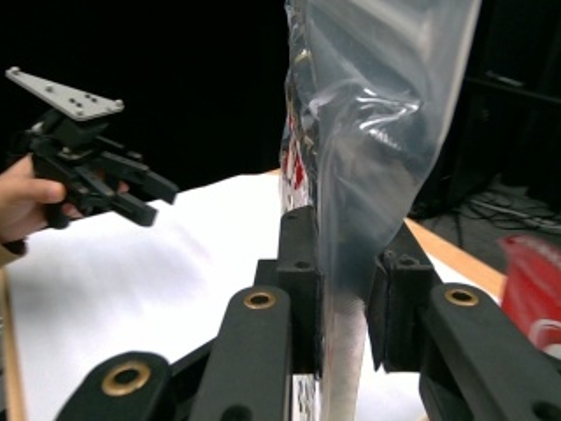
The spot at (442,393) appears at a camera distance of 6.7 cm.
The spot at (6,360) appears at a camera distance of 42.4 cm.
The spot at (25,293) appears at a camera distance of 49.8 cm.
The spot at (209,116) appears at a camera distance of 132.5 cm.
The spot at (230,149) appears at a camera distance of 143.1 cm.
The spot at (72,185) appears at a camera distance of 37.4 cm.
